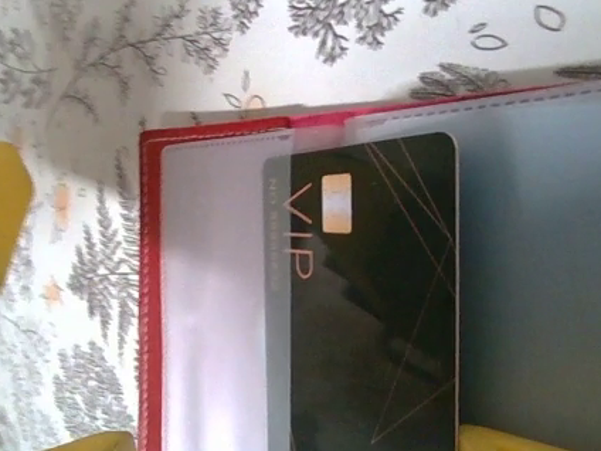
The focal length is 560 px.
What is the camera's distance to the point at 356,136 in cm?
11.3

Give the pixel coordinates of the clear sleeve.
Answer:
(593,230)

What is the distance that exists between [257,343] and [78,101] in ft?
0.443

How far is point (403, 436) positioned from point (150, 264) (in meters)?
0.100

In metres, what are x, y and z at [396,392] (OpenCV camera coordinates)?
(0.016, 0.029, 0.095)

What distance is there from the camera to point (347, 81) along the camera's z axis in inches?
4.68

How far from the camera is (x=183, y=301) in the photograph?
15.9cm

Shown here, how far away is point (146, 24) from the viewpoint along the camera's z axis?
0.176 m

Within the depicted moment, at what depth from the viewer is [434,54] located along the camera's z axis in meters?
0.104

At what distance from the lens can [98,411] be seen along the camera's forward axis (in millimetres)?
214

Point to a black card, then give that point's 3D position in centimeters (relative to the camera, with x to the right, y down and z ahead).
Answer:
(373,358), at (1.3, 2.4, 9.9)

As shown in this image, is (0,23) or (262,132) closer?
(262,132)

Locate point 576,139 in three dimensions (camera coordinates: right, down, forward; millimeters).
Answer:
(41, -13, 84)

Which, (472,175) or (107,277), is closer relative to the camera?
(472,175)

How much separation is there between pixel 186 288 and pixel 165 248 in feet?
0.052

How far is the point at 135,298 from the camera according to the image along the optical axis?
18.8 centimetres

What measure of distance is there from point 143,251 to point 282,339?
0.225ft

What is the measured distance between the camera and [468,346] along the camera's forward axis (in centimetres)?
9.7

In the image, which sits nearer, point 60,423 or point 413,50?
point 413,50
